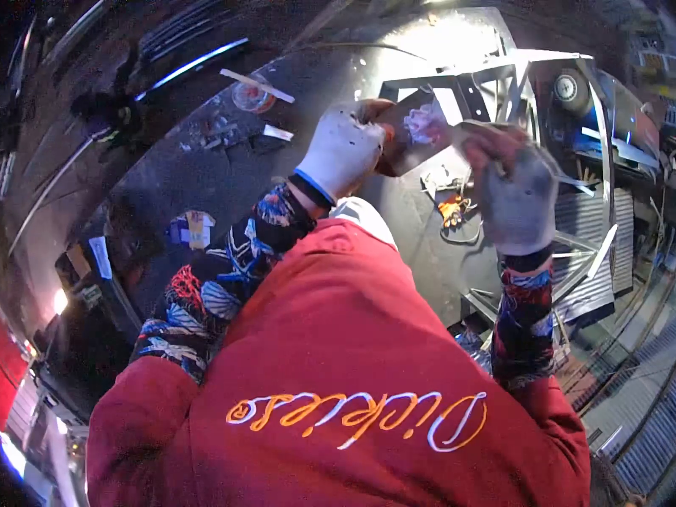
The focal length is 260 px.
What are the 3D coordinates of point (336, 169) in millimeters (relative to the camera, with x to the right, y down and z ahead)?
(-2, -82, 244)

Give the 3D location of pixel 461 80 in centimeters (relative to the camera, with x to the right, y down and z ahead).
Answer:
(36.8, -53.3, 59.8)

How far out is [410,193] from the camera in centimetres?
139.1

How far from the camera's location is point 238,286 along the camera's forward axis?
26.8 cm

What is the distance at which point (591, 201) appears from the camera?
1963mm

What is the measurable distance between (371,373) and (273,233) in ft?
0.56

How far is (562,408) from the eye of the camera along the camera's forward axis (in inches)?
5.87

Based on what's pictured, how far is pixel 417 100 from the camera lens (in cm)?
28.0

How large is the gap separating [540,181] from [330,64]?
1292 mm

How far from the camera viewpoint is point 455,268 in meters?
1.63

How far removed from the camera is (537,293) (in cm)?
21.7

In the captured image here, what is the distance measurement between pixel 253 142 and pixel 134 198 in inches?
32.93

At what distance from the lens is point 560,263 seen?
1466 mm

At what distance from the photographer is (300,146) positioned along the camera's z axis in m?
1.32

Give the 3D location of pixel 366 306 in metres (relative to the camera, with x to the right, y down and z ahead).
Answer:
(0.029, 0.054, 0.263)
